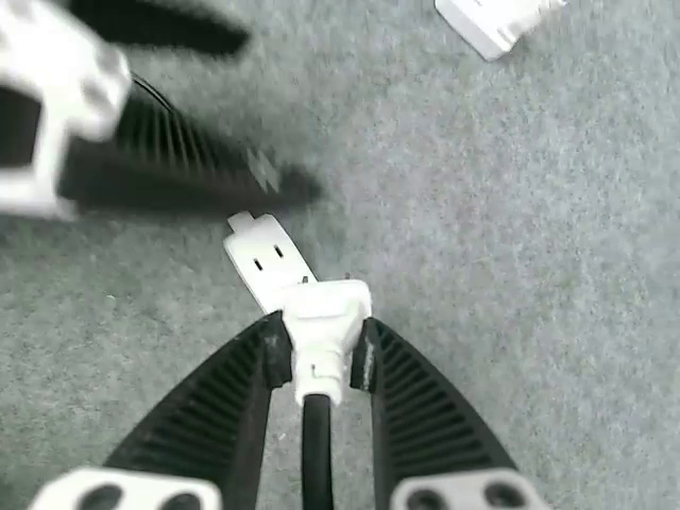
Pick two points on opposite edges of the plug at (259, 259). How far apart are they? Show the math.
Physical size ≈ 3.0 cm
Edge pixels: (239, 273), (290, 240)
Size in pixels = √((290 − 239)² + (273 − 240)²) = 61 px
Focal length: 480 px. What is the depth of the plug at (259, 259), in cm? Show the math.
Depth = focal length × physical size ÷ size in pixels = 480 × 3.0 ÷ 61 = 23.6 cm
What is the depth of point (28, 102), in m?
0.095
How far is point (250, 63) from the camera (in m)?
0.244
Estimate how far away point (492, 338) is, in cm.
30.0
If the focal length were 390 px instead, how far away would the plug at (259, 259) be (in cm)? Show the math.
Depth = focal length × physical size ÷ size in pixels = 390 × 3.0 ÷ 61 = 19.2 cm
